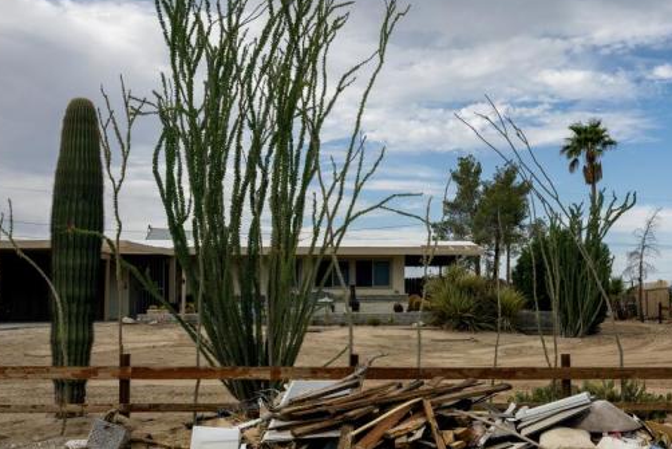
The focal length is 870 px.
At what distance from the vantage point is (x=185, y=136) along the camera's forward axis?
9587mm

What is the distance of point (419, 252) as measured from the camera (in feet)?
110

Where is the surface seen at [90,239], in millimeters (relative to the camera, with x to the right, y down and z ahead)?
(-2855, 179, 10697)

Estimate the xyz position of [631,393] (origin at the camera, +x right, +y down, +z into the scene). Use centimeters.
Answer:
(315, 181, 895)

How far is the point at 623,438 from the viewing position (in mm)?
7054

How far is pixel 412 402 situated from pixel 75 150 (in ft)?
19.6

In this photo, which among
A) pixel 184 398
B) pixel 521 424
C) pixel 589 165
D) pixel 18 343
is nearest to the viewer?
pixel 521 424

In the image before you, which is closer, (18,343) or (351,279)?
(18,343)

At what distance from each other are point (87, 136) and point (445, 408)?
613 centimetres

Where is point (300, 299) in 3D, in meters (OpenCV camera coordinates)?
(-0.38, 0.83, 9.74)

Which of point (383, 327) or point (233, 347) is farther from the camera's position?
point (383, 327)

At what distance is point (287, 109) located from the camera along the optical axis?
377 inches

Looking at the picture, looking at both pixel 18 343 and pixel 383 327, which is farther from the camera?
pixel 383 327

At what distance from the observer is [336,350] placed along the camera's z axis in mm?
21379

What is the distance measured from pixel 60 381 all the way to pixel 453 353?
12.0m

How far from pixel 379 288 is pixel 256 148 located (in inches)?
996

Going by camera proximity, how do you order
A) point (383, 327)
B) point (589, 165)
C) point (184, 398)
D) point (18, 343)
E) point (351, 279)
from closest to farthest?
1. point (184, 398)
2. point (18, 343)
3. point (383, 327)
4. point (351, 279)
5. point (589, 165)

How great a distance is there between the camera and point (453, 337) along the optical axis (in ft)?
81.6

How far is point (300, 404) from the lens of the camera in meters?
7.16

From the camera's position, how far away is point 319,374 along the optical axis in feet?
27.4

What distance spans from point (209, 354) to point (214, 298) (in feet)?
2.75

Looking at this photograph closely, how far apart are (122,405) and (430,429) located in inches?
143

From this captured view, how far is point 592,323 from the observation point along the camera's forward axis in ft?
85.6
